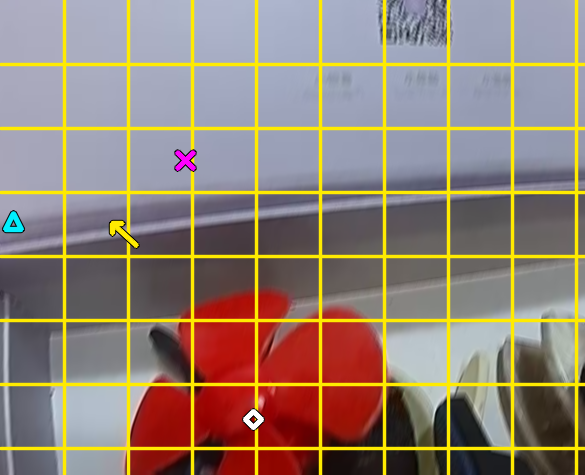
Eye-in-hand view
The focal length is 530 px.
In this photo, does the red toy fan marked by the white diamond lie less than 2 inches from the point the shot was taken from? Nope
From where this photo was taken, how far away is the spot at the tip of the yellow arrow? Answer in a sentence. The depth is 4.2 inches.
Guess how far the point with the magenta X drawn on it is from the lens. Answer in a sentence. The point with the magenta X drawn on it sits about 4.2 inches away.
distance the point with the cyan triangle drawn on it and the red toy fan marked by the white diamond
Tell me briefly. Straight line: 2.6 inches.
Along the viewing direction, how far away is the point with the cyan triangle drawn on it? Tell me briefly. Approximately 4.0 inches.
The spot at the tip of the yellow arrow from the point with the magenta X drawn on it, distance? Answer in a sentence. My estimate is 0.8 inches.
